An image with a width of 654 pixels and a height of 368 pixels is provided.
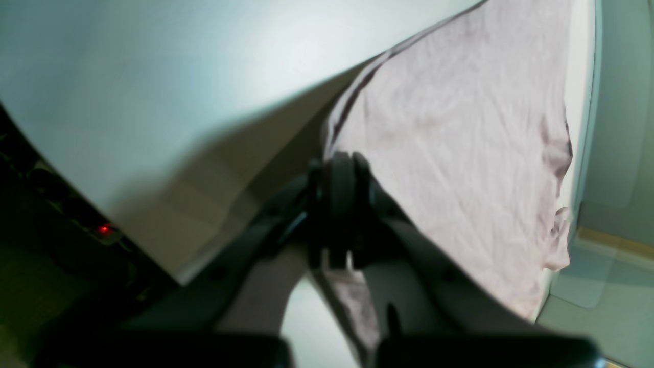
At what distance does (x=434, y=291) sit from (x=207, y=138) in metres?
0.111

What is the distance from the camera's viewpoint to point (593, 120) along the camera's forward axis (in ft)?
2.034

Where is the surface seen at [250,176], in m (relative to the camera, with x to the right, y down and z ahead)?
(-0.041, -0.005, 0.139)

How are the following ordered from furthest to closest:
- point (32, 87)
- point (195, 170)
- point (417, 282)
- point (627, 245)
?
1. point (627, 245)
2. point (195, 170)
3. point (32, 87)
4. point (417, 282)

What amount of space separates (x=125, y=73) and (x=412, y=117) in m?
0.152

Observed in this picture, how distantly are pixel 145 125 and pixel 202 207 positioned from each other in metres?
0.041

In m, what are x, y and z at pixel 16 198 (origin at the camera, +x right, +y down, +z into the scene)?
(-0.675, 0.025, 0.578)

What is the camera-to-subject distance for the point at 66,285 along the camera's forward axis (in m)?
0.653

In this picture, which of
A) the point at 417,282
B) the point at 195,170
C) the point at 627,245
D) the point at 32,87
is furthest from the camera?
the point at 627,245

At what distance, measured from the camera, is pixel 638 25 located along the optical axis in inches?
19.56

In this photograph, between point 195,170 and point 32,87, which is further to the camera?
point 195,170

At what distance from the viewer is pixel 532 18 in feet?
0.929

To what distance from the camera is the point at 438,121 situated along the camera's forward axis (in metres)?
0.200

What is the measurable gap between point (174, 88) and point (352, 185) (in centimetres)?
8.3

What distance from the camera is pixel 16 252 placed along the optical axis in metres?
0.590

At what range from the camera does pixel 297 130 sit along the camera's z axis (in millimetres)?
150

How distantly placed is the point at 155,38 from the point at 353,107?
9.4cm

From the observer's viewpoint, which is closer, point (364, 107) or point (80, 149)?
point (80, 149)

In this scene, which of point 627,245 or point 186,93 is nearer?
point 186,93

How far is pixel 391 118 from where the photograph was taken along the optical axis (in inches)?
6.67

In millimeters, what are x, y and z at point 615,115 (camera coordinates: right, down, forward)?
(621, -156, 598)

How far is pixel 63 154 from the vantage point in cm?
9.6
